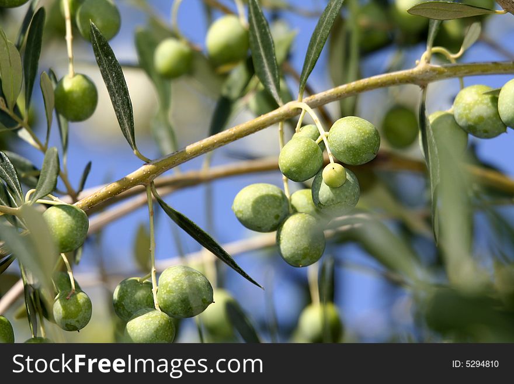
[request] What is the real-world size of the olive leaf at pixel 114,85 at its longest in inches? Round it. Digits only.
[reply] 2
